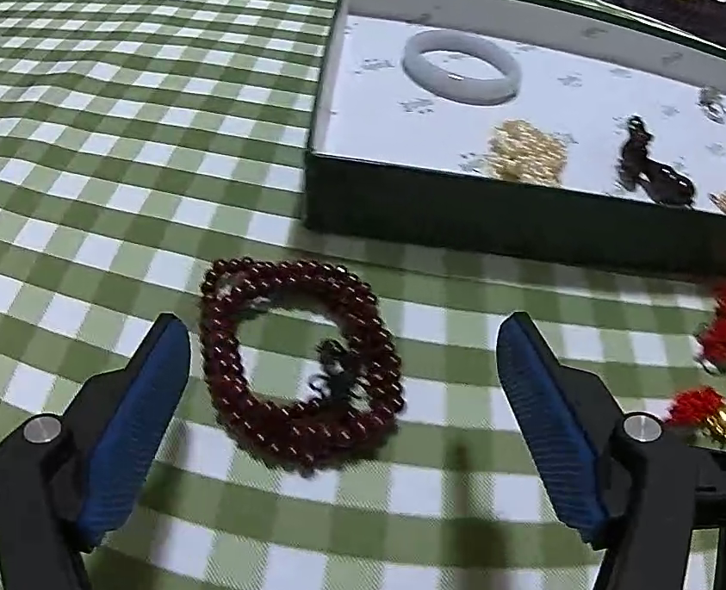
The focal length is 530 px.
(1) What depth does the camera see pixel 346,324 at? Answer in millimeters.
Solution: Depth: 165 millimeters.
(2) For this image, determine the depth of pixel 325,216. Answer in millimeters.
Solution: About 187 millimeters.
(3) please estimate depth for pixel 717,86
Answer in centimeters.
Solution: Approximately 33.3 centimeters.
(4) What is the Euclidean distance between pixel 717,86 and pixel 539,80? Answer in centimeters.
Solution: Looks like 18.6 centimeters.
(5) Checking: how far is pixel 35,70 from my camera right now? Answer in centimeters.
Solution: Pixel 35,70 sits about 23.8 centimeters away.
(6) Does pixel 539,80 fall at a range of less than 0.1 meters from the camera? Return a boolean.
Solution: False
